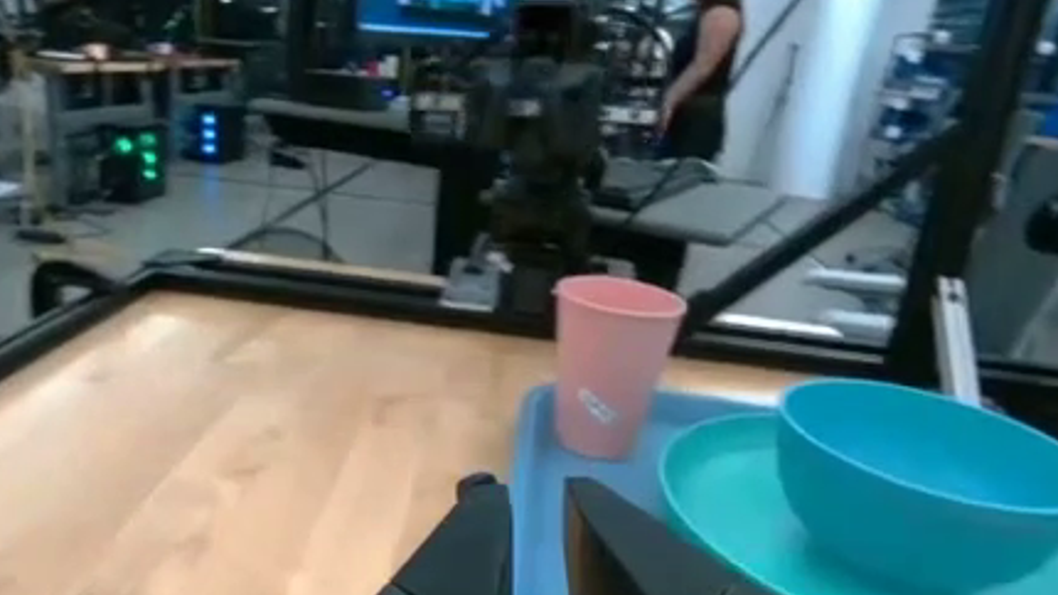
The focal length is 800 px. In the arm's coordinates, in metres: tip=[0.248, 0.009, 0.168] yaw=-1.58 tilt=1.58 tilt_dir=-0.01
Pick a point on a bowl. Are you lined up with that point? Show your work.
Bowl: at (884, 451)
Spot straight below the gripper: below the picture
Error right in the picture ≈ 0.256 m
Error up in the picture ≈ 0.323 m
Picture right, in the arm's axes = (cos(yaw), sin(yaw)) = (cos(-1.58), sin(-1.58)) = (-0.009, -1.000)
Picture up, in the arm's axes = (-sin(yaw), cos(yaw)) = (1.000, -0.009)
Move = error right * picture right + error up * picture up = 0.256 * (-0.009, -1.000) + 0.323 * (1.000, -0.009) = (0.321, -0.259) m
Target = tip + move = (0.248, 0.009) + (0.321, -0.259) = (0.569, -0.250) m
Length of the move = sqrt(0.321^2 + (-0.259)^2) = 0.412 m
Lined up (within 0.02 m)? 0.412 >= 0.02, so no
